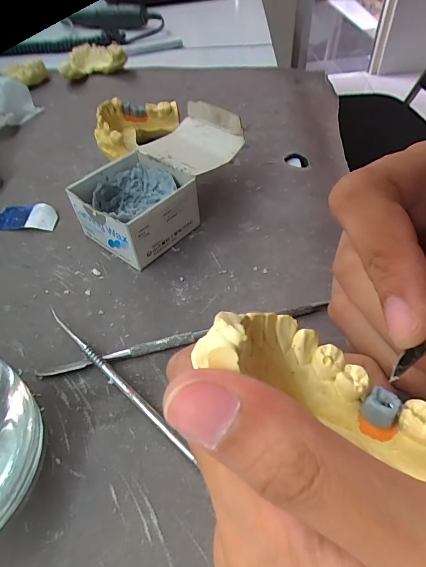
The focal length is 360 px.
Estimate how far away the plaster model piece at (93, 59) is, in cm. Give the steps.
Opposite edges: (59, 68), (127, 55)
Real span ≈ 7.8 cm
Apparent span = √((127 - 59)² + (68 - 55)²) = 69 px
Distance = focal length × real span / apparent span = 360 × 7.8 / 69 = 40.7 cm
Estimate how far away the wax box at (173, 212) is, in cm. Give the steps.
Opposite edges: (83, 232), (241, 122)
Real span ≈ 12.0 cm
Apparent span = √((241 - 83)² + (232 - 122)²) = 193 px
Distance = focal length × real span / apparent span = 360 × 12.0 / 193 = 22.4 cm
